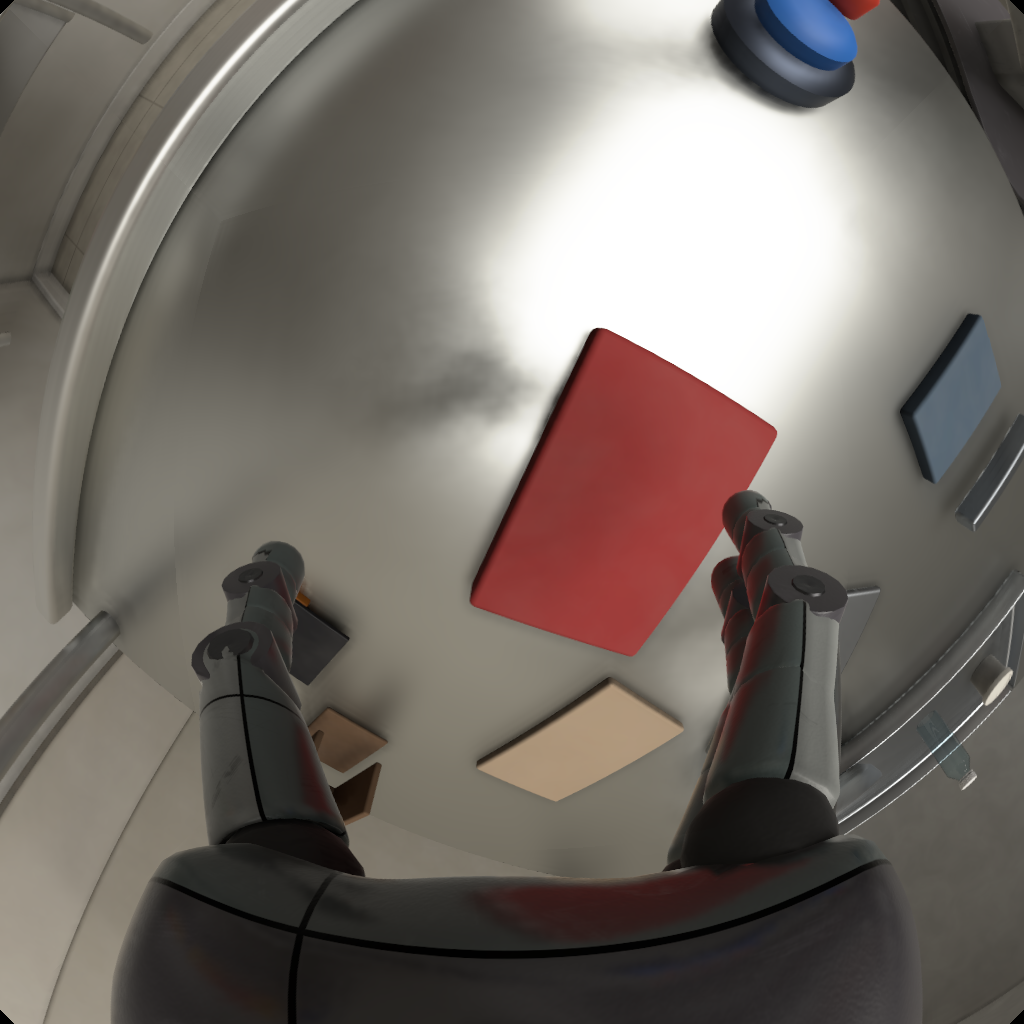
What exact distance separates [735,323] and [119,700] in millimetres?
916

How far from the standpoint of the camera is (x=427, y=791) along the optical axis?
0.359 m

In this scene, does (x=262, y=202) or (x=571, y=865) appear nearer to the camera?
(x=262, y=202)

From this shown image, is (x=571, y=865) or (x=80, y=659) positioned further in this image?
(x=571, y=865)

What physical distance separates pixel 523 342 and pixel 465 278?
0.042 meters

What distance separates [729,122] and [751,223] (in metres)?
0.061

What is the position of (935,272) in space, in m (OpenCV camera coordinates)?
(0.289, -0.163, 0.157)

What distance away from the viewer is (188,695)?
0.319 metres

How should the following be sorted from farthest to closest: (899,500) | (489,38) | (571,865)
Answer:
(571,865)
(899,500)
(489,38)

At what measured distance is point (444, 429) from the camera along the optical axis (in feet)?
0.703

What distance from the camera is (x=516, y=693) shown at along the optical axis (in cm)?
29.2

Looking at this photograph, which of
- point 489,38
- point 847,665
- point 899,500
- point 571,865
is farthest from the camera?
point 571,865

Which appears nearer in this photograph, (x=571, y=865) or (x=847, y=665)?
(x=847, y=665)

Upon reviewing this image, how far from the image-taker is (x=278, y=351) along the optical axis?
0.195m

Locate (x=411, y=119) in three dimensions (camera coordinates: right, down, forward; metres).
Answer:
(-0.050, -0.194, 0.146)

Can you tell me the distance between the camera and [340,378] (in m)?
0.203

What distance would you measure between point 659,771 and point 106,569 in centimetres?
54.5

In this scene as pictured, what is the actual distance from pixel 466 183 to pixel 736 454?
18.8cm

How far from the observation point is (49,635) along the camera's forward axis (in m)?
0.438

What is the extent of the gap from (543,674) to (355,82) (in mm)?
383

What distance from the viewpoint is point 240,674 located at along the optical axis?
0.065m

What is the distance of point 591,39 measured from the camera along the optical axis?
12.2cm

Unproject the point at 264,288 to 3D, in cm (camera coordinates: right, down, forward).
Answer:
(-13.1, -11.8, 18.1)
